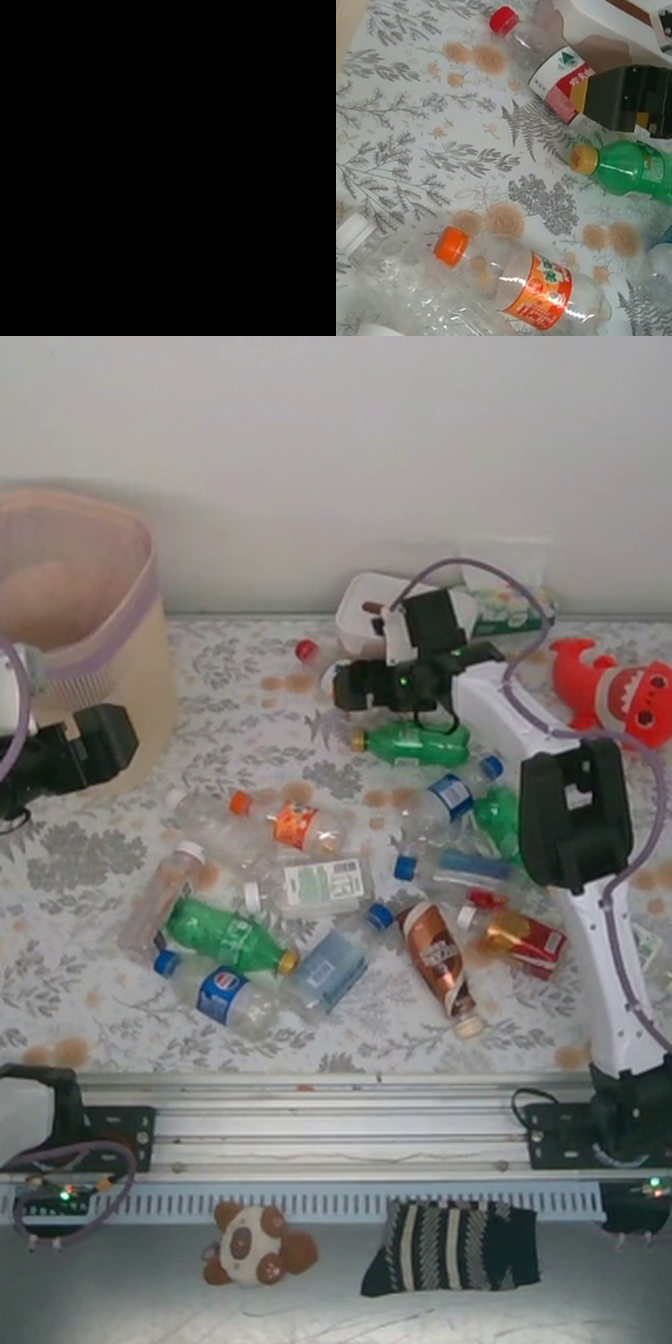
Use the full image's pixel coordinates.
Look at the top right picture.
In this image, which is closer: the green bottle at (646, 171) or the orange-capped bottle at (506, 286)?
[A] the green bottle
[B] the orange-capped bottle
[B]
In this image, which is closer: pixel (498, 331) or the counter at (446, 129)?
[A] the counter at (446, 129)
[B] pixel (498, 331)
[B]
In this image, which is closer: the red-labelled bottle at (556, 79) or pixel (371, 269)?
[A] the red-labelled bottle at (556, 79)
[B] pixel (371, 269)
[B]
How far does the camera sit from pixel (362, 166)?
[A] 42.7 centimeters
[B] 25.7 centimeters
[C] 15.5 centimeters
[A]
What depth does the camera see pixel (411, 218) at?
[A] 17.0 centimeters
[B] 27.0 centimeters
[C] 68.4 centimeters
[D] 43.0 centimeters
[D]
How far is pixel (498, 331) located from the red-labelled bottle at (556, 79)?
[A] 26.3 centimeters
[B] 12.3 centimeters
[A]
